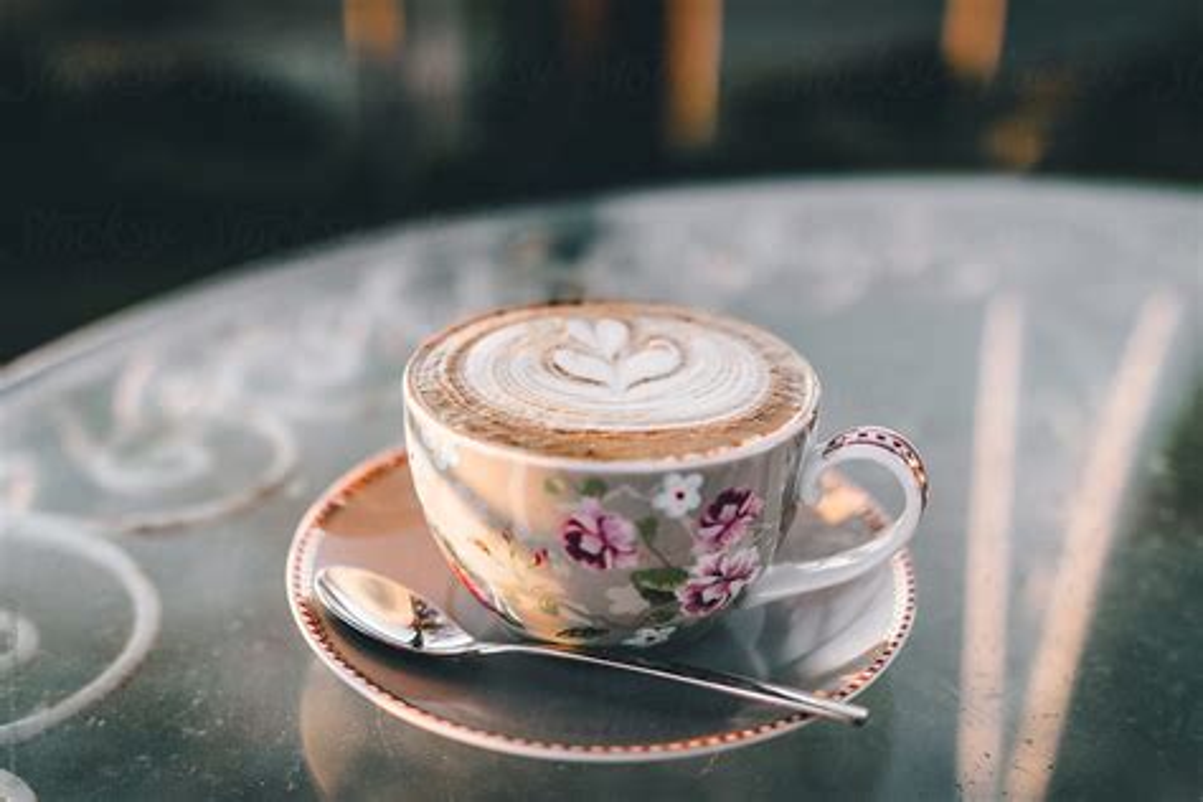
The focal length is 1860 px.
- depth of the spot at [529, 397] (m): 0.442
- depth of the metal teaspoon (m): 0.440
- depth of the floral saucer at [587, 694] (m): 0.428
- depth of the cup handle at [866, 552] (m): 0.457
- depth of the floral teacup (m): 0.411
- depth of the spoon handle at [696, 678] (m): 0.424
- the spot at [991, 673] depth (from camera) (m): 0.459
